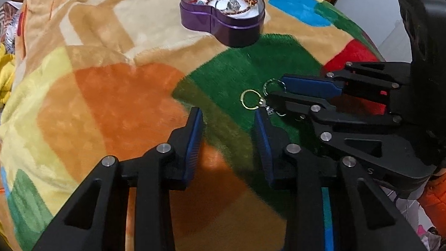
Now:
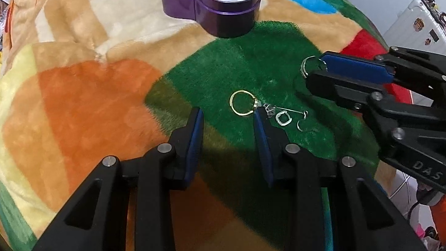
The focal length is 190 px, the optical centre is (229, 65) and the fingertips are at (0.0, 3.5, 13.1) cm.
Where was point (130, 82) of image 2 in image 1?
[158, 80]
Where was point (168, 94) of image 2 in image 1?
[191, 91]
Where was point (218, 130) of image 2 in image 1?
[232, 119]
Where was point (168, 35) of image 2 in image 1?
[189, 45]
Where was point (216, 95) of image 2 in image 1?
[230, 92]
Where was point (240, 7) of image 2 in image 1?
[248, 22]
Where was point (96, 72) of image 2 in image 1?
[128, 73]
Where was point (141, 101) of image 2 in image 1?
[169, 96]
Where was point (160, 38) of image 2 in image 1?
[182, 46]
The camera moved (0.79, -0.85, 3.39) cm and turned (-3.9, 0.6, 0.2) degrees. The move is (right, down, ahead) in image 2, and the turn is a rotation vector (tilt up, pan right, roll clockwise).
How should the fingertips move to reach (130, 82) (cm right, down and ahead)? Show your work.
In image 1: (158, 80)
Lens distortion: too large to triangulate
Estimated depth ~ 12.4 cm
Right of the camera ~ -7.2 cm
Down from the camera ~ 1.2 cm
From the fingertips = (right, down, depth) - fingertips = (-7.2, 1.2, 12.4) - (0.0, 3.5, 13.1) = (-7.2, -2.3, -0.7) cm
Would closing now pinch that exact spot? no
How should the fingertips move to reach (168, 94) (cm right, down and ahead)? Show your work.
In image 1: (191, 91)
Lens distortion: too large to triangulate
Estimated depth ~ 12.4 cm
Right of the camera ~ -4.2 cm
Down from the camera ~ 2.0 cm
From the fingertips = (right, down, depth) - fingertips = (-4.2, 2.0, 12.4) - (0.0, 3.5, 13.1) = (-4.2, -1.5, -0.7) cm
Would closing now pinch that exact spot? maybe
